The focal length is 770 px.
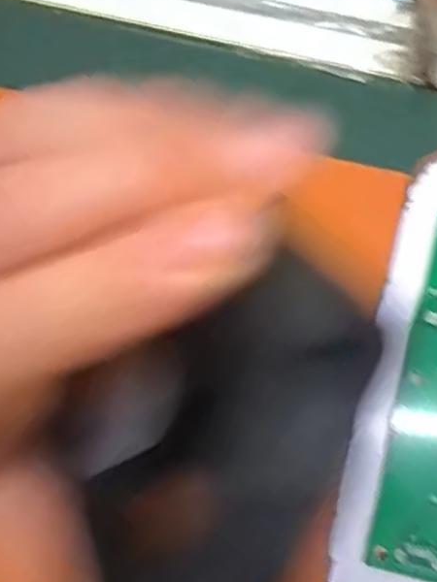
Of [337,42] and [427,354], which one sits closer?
[427,354]

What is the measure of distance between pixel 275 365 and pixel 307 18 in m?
0.268

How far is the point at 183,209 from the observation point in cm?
12.1

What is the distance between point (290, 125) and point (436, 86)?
72mm

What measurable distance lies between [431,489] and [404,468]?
0.039 feet

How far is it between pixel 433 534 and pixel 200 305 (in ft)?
0.654

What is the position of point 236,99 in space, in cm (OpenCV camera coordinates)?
(0.9, -9.4, 37.4)

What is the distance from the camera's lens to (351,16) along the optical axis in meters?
0.347

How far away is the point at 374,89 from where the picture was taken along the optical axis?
0.339 meters

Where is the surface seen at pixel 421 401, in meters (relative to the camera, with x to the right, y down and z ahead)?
(0.077, 0.042, 0.291)

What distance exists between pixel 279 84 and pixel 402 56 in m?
0.060

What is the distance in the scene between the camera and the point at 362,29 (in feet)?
1.129

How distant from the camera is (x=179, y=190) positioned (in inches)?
4.82

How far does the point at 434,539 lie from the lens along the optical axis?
278mm

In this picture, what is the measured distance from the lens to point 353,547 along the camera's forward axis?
284mm

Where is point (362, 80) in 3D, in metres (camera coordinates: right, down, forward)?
(0.066, -0.096, 0.340)

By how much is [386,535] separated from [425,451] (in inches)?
1.30

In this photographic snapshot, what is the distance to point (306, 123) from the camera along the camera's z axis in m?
0.361

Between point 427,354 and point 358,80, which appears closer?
point 427,354

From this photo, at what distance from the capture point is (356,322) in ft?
0.399
